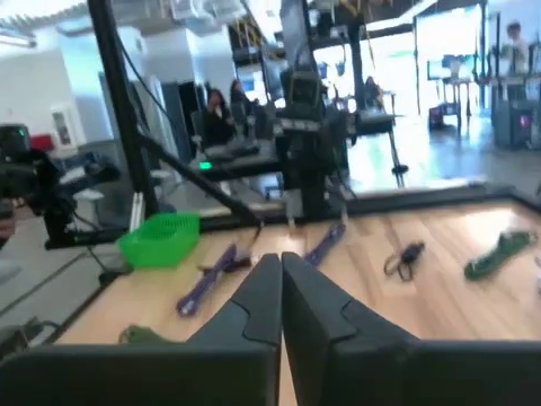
1. Compare the depth of point (316, 297) and point (53, 230). Which is farther?
I'd go with point (53, 230).
2. Please give distance of point (429, 103) from point (508, 71). [millimeters] A rough figure will do.
Straight line: 928 millimeters.
3. Distance between point (316, 297) and point (83, 244) please
[millimeters] A rough figure will do.
~879 millimeters
4. Point (482, 70) is how far from the camera (millimeters)? A rough figure will do.
4628 millimeters from the camera.
